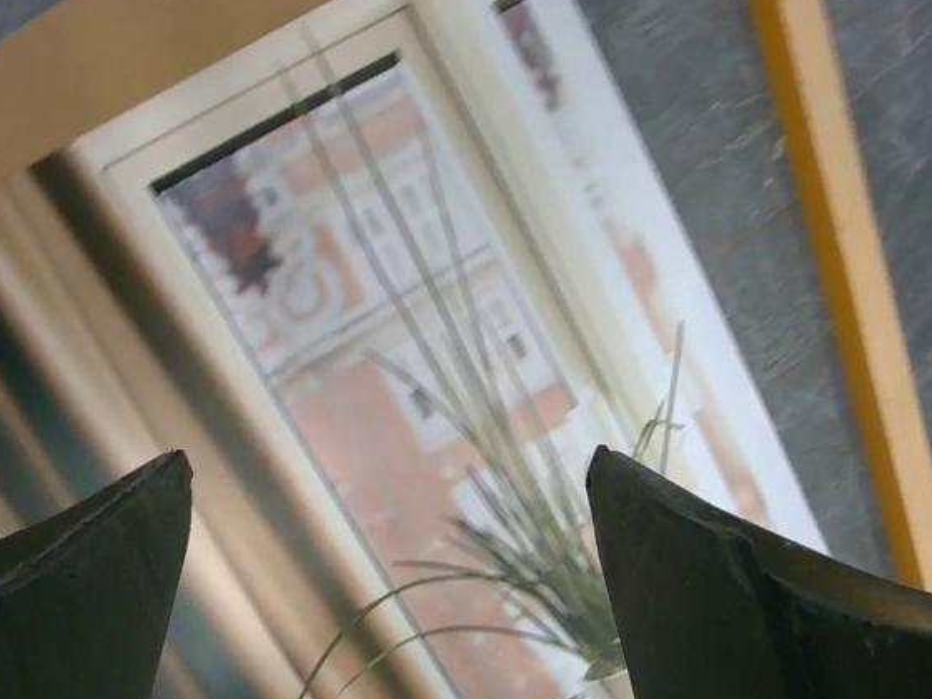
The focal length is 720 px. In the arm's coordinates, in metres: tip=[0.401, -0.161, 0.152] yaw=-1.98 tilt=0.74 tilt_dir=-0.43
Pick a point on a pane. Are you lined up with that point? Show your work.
Pane: at (308, 268)
Spot straight below the gripper: (386, 380)
Offset right in the picture ≈ -0.028 m
Offset up in the picture ≈ 0.042 m
Picture right, in the arm's axes = (cos(yaw), sin(yaw)) = (cos(-1.98), sin(-1.98)) = (-0.398, -0.917)
Picture up, in the arm's axes = (-sin(yaw), cos(yaw)) = (0.917, -0.398)
Move = offset right · picture right + offset up · picture up = -0.028 · (-0.398, -0.917) + 0.042 · (0.917, -0.398) = (0.050, 0.009) m
Goal = tip + move = (0.401, -0.161) + (0.050, 0.009) = (0.451, -0.152) m
Length of the move = √(0.050² + 0.009²) = 0.051 m
Lined up (within 0.02 m)? 0.051 ≥ 0.02, so no
